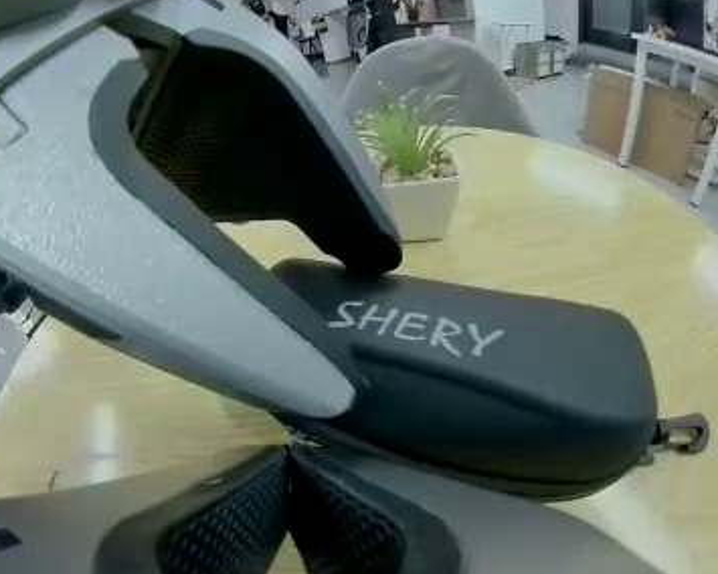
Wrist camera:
Operator: Please tell me the depth of the spot at pixel [547, 372] as seen from the camera. I need it in centimetres. Round it. Write numbers in words.
Robot: Seven centimetres.
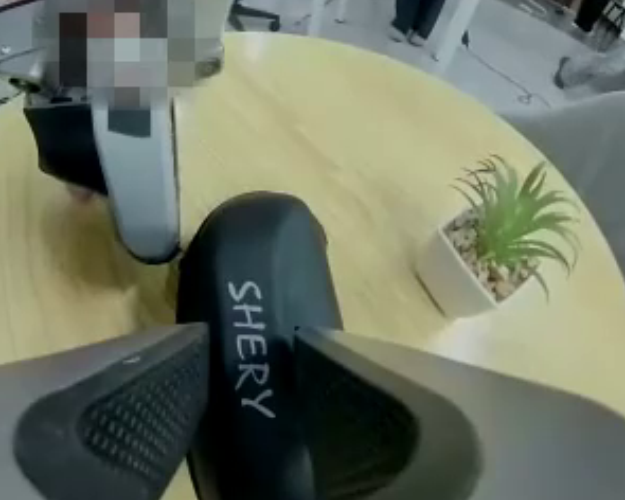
Operator: Please tell me the depth of the spot at pixel [90, 287] as seen from the camera. I need it in centimetres. Round it. Write numbers in words.
Robot: Sixteen centimetres.
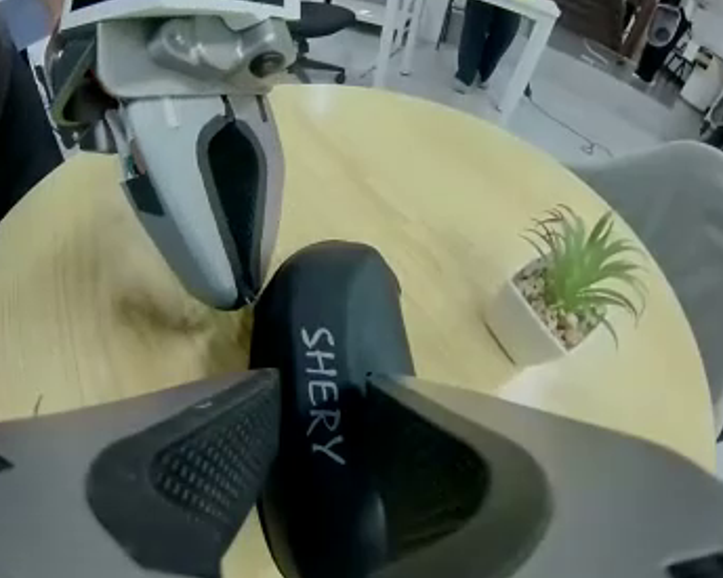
Operator: Please tell me the depth of the spot at pixel [209, 120] as seen from the camera. I need it in centimetres. Round it. Write numbers in words.
Robot: Eleven centimetres.
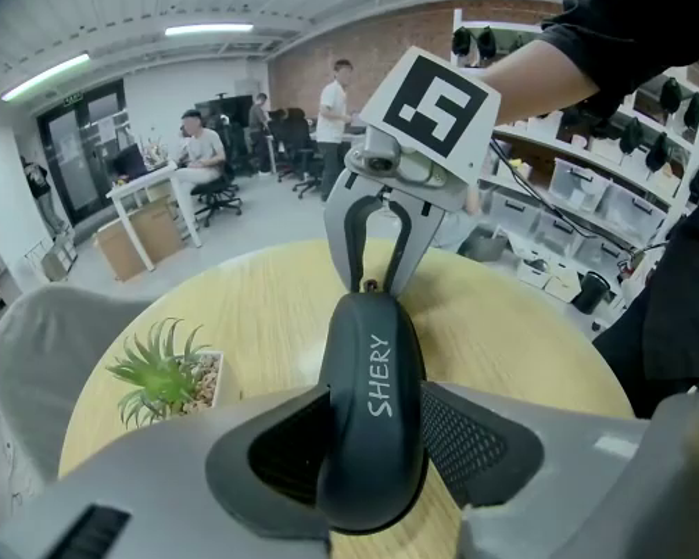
Operator: Please tell me the depth of the spot at pixel [334, 207] as seen from the camera. I need it in centimetres. Round it. Write numbers in words.
Robot: Eighteen centimetres.
